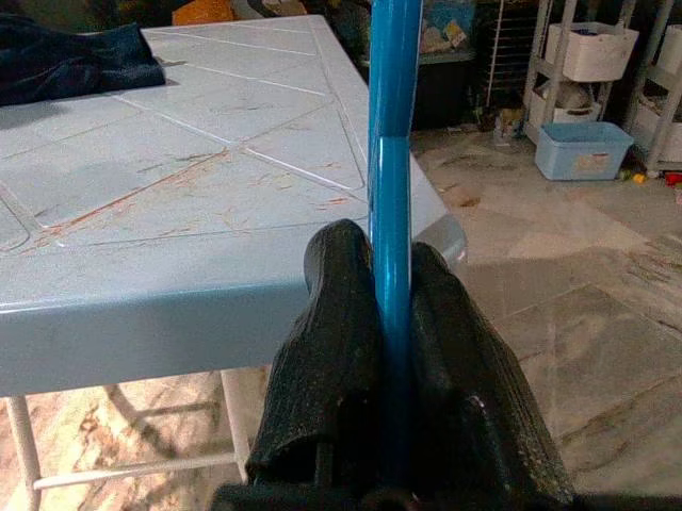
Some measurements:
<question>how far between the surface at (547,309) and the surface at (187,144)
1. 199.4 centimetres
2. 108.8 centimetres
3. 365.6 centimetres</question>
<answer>2. 108.8 centimetres</answer>
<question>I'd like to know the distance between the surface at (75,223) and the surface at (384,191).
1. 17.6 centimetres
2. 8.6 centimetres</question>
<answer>1. 17.6 centimetres</answer>
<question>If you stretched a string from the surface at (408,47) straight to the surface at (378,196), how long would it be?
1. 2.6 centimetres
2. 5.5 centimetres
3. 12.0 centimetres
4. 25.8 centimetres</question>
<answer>1. 2.6 centimetres</answer>
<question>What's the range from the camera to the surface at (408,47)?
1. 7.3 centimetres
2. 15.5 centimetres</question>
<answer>1. 7.3 centimetres</answer>
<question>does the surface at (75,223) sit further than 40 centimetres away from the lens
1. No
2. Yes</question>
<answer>1. No</answer>
